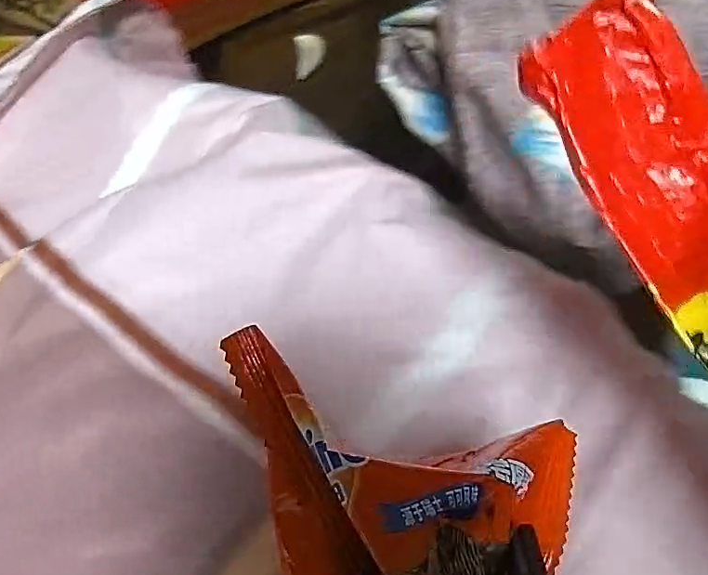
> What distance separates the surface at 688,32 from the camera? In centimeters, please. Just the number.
37.5
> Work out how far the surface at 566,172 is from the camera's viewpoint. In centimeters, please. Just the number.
37.5
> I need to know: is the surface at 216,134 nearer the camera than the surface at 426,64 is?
Yes.
